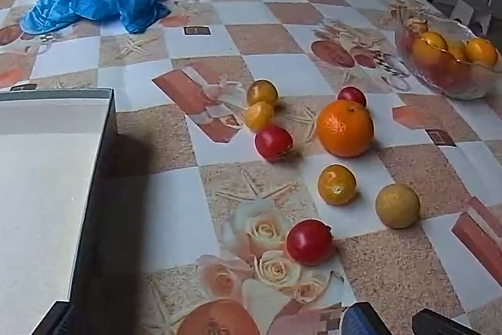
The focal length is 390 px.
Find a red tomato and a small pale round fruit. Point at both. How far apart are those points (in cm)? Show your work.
Red tomato: at (310, 239), depth ≈ 18.8 cm
Small pale round fruit: at (396, 205), depth ≈ 20.2 cm
Offset in the image plane ≈ 5.9 cm
Depth offset = 20.2 - 18.8 = 1.4 cm
Total distance = √(offset in the image plane² + depth offset²) = √(5.9² + 1.4²) = 6.1 cm
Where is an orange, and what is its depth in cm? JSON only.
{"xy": [344, 129], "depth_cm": 23.3}
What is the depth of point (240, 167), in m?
0.24
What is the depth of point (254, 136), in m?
0.26
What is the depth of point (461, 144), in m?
0.28
